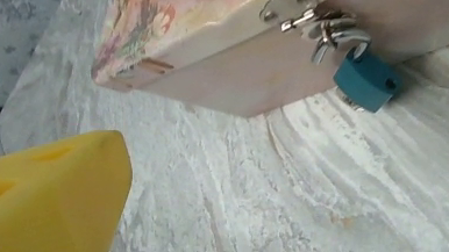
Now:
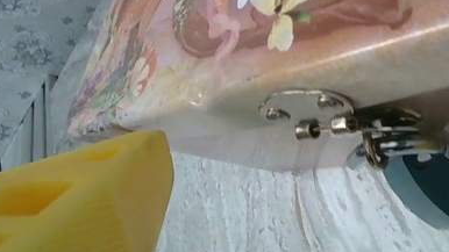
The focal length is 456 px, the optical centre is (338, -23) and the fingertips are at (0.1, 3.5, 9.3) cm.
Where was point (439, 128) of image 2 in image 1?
[366, 21]
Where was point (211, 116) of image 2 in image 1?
[226, 29]
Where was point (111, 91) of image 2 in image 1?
[134, 41]
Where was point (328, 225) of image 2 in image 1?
[296, 141]
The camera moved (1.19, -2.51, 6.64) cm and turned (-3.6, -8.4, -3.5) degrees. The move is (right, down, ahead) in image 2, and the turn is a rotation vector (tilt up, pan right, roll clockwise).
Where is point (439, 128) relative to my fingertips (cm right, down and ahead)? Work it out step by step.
Match in image 1: (366, 21)
Lens distortion: small
With the camera's turn undone = (366, 21) rotated by (3.6, 8.4, 3.5) degrees = (432, -4)
Disparity in y = -4 - 128 = -132 px
Pixels from centre = -4 - (-23) = 19 px
Depth = (focal length × move down - pixels from centre × move ahead) / disparity = (456 × (-2.51) - 19 × 6.64) / (-132) = (-1144.56 - 126.16) / (-132) = -1270.72 / (-132) = 9.6 cm
Right of the camera = (x - centre x) × depth / focal length = (439 - 338) × 9.6 / 456 = 2.1 cm
Down from the camera = (y - centre y) × depth / focal length = (128 - (-23)) × 9.6 / 456 = 3.2 cm
From the fingertips = (right, down, depth) - fingertips = (2.1, 3.2, 9.6) - (0.1, 3.5, 9.3) = (2.0, -0.3, 0.3) cm
Is that point where the fingertips would close? maybe
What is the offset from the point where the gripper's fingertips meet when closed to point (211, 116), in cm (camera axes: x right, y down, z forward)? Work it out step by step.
Match in image 1: (226, 29)
Lens distortion: small
With the camera's turn undone = (226, 29) rotated by (3.6, 8.4, 3.5) degrees = (293, -6)
Disparity in y = -6 - 116 = -122 px
Pixels from centre = -6 - (-23) = 17 px
Depth = (focal length × move down - pixels from centre × move ahead) / disparity = (456 × (-2.51) - 17 × 6.64) / (-122) = (-1144.56 - 112.88) / (-122) = -1257.44 / (-122) = 10.3 cm
Right of the camera = (x - centre x) × depth / focal length = (211 - 338) × 10.3 / 456 = -2.9 cm
Down from the camera = (y - centre y) × depth / focal length = (116 - (-23)) × 10.3 / 456 = 3.1 cm
From the fingertips = (right, down, depth) - fingertips = (-2.9, 3.1, 10.3) - (0.1, 3.5, 9.3) = (-3.0, -0.4, 1.0) cm
Is that point where the fingertips would close? maybe
